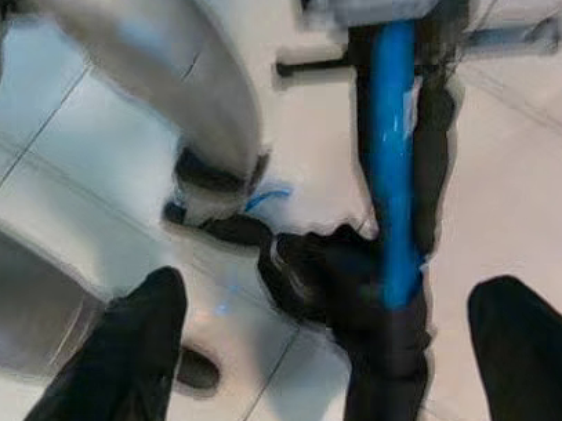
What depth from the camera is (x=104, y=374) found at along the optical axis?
0.072 m

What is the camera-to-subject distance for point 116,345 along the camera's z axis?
7.7cm

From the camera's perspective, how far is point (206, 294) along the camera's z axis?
779 mm

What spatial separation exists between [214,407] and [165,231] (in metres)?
0.255

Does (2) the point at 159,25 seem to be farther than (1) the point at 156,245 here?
No

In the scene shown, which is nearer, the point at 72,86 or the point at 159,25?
the point at 159,25

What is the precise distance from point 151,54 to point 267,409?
556 mm

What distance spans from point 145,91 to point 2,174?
54.2 centimetres

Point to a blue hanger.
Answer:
(394, 145)

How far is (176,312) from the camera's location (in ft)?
0.329

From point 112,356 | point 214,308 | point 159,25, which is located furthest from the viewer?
point 214,308

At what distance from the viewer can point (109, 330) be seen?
0.081 metres

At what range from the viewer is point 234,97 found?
0.409 m

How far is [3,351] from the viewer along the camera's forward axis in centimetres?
33.9

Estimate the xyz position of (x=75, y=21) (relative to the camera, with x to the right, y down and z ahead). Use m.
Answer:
(-0.111, -0.103, 0.305)

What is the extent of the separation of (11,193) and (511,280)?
0.824 meters

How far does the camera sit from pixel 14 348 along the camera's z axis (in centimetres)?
34.4

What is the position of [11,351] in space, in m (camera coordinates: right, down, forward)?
(-0.169, 0.088, 0.344)
